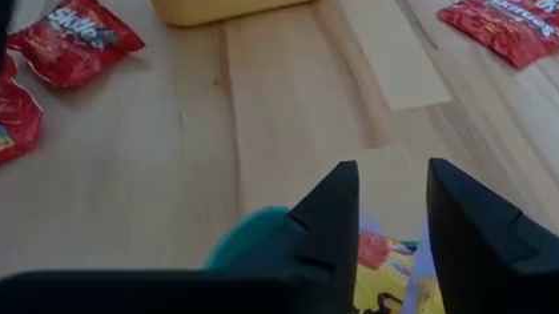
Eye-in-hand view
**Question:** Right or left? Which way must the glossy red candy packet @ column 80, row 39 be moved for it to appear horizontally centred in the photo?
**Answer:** right

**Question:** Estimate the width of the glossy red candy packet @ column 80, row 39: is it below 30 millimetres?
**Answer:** No.

